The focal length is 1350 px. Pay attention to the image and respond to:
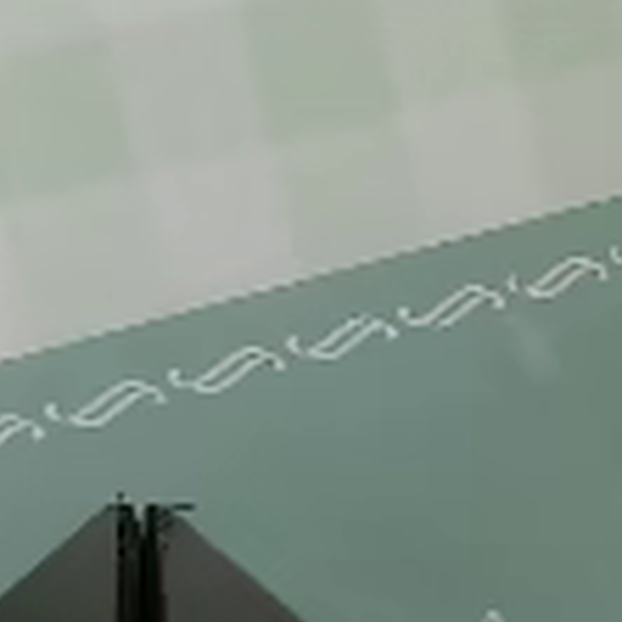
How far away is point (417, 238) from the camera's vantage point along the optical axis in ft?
1.282

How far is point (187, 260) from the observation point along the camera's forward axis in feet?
1.202

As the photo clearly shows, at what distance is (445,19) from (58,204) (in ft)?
0.412

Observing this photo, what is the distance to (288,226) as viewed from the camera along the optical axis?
14.84 inches

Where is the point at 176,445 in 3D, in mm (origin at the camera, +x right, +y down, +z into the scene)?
(-36, 37, 364)

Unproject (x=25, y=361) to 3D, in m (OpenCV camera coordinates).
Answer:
(-0.075, 0.013, 0.350)

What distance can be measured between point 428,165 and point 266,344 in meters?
0.071

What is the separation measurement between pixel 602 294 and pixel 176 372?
5.21 inches

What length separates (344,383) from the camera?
1.252 feet

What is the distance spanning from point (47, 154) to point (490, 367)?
14.1cm

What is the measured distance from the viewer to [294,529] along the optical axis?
375 millimetres

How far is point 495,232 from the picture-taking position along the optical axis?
0.400m

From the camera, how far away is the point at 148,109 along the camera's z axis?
0.364 m

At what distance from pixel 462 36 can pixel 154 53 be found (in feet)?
0.302

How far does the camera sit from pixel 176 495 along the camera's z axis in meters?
0.364

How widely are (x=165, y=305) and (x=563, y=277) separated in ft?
0.397

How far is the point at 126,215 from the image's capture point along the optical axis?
0.361 metres

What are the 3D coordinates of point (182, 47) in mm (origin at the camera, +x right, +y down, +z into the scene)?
(-35, -72, 367)
